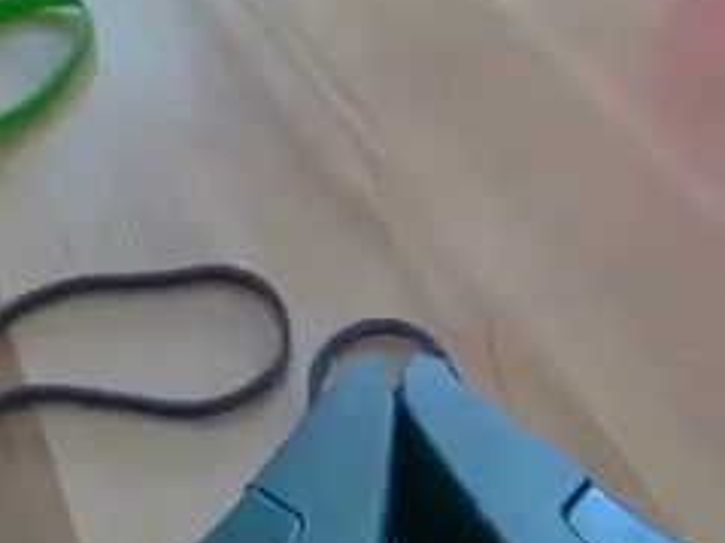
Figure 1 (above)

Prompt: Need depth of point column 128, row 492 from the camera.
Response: approx. 16.6 centimetres

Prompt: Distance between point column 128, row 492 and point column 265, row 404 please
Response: approx. 2.8 centimetres

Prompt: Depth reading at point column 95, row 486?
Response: approx. 16.6 centimetres

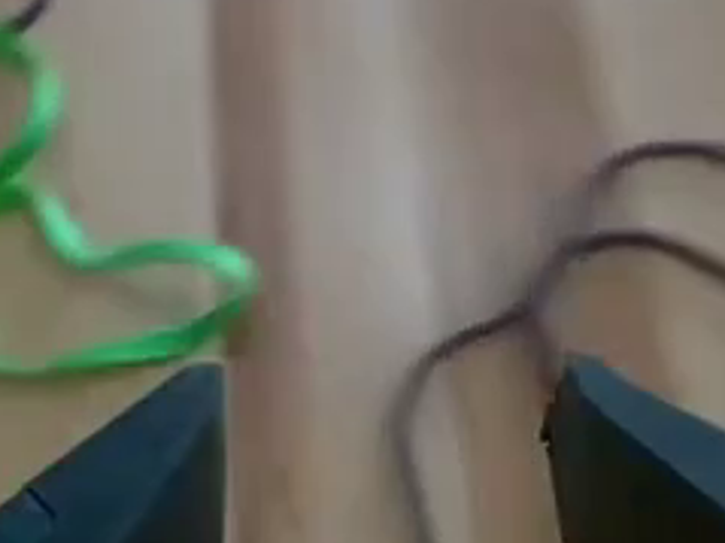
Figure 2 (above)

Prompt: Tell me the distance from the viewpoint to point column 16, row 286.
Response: approx. 19.9 centimetres

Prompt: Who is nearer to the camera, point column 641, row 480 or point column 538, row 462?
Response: point column 641, row 480

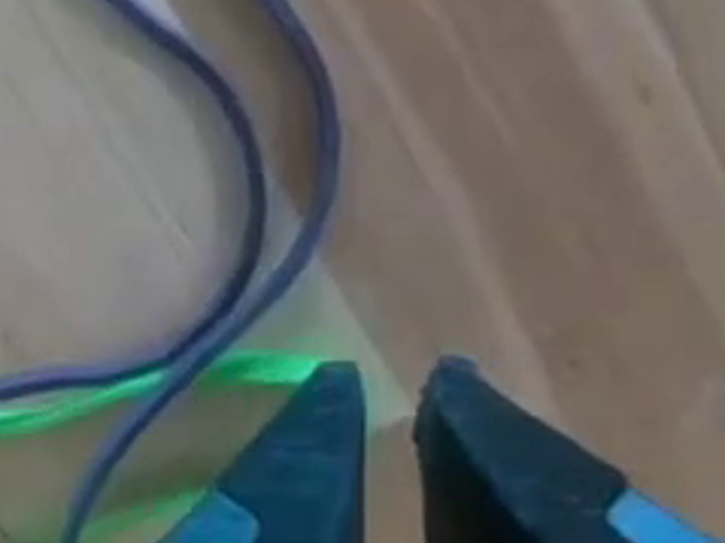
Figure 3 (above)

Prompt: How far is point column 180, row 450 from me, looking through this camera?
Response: approx. 11.8 centimetres

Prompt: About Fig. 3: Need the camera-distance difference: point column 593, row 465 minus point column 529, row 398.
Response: approx. -3.7 centimetres

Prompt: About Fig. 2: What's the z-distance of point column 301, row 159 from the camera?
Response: approx. 21.2 centimetres

